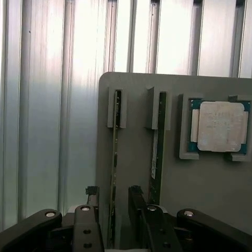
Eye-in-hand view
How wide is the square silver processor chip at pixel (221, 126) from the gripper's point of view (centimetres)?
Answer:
4.3 centimetres.
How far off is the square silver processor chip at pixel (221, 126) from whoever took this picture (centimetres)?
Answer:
17.7 centimetres.
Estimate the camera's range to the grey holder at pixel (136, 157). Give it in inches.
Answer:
7.6 inches.
